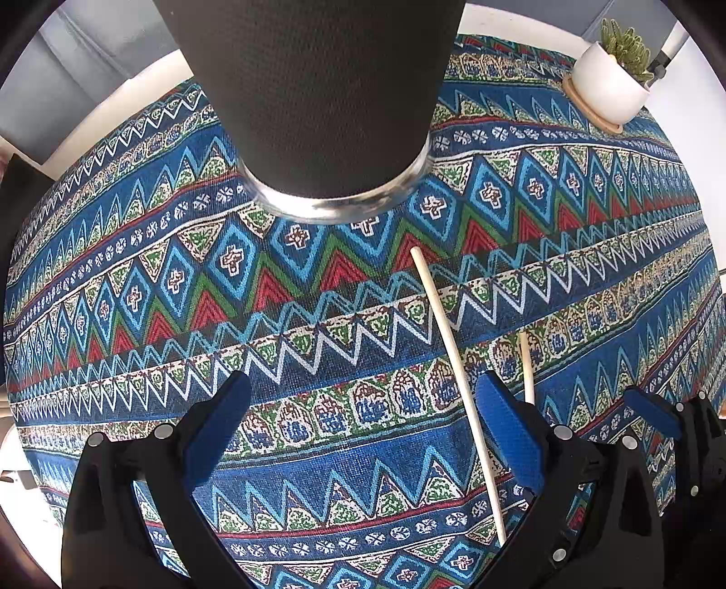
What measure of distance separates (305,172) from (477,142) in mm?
112

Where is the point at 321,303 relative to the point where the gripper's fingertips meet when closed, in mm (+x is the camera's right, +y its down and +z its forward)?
(-18, -31, 1)

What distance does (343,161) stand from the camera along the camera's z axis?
10.2 centimetres

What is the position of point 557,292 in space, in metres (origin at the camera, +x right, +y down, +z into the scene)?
(0.112, -0.002, 0.131)

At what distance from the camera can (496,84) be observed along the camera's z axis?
158mm

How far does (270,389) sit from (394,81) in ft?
0.45

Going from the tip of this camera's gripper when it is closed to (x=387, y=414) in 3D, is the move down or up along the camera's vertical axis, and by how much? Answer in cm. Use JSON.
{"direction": "down", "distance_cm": 2.1}

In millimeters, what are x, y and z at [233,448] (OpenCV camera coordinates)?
(-66, 79, 118)

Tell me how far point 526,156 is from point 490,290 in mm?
97

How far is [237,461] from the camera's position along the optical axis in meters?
0.12

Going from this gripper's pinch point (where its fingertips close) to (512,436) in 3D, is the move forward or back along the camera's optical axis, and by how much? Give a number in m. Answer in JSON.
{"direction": "back", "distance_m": 0.057}

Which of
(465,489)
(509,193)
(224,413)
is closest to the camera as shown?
(224,413)

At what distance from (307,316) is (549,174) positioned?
6.83 inches

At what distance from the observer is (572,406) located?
120 millimetres

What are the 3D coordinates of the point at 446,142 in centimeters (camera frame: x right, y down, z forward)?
(5.2, -9.4, 14.7)

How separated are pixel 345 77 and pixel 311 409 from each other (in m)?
0.13

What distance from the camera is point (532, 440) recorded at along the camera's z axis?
6.3 cm

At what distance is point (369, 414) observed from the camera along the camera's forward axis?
122 mm

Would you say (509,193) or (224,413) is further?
(509,193)

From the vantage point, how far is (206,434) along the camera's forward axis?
0.228 feet

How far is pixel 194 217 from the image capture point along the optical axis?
0.14 metres

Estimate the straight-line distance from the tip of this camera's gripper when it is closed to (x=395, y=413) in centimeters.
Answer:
2.8

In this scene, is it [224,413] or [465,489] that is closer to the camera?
[224,413]

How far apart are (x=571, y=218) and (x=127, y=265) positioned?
0.29m

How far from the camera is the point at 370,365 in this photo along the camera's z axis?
12.6 cm

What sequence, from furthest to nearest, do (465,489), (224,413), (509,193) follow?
(509,193)
(465,489)
(224,413)

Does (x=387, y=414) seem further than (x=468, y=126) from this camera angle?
No
